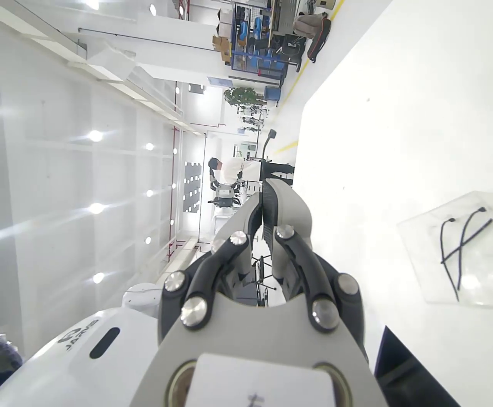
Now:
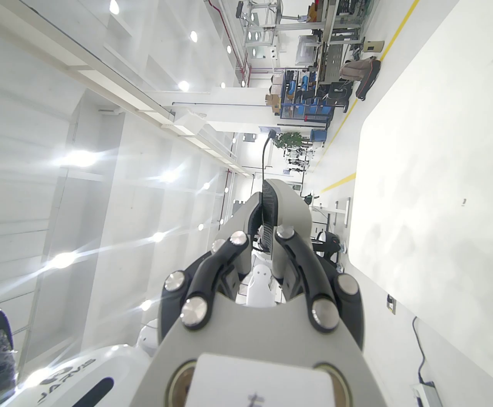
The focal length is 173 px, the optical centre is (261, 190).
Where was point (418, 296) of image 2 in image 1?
[319, 240]
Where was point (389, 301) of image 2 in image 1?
hidden
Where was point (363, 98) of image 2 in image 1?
[313, 60]
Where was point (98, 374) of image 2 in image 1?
[104, 327]
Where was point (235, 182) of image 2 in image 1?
[184, 142]
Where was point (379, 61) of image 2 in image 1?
[329, 21]
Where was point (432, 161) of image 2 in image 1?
[335, 159]
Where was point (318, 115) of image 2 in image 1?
[272, 70]
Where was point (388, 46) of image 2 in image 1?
[338, 5]
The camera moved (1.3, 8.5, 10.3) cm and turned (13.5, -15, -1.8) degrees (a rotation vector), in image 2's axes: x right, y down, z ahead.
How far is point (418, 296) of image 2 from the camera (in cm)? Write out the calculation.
In image 1: (319, 240)
Lens distortion: small
With the camera's turn undone = (319, 240) rotated by (-13.5, 15, 1.8) degrees = (384, 304)
Parallax in x = 384 - 418 = -34 px
Pixels from centre = 384 - 261 = 123 px
Depth = (focal length · move right - pixels from centre · move ahead) / parallax = (173 · 1.3 - 123 · 10.3) / (-34) = (224.9 - 1266.9) / (-34) = -1042 / (-34) = 30.6 cm
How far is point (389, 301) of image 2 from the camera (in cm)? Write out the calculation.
In image 1: hidden, so can't triangulate
Depth by eye ≈ 144.0 cm
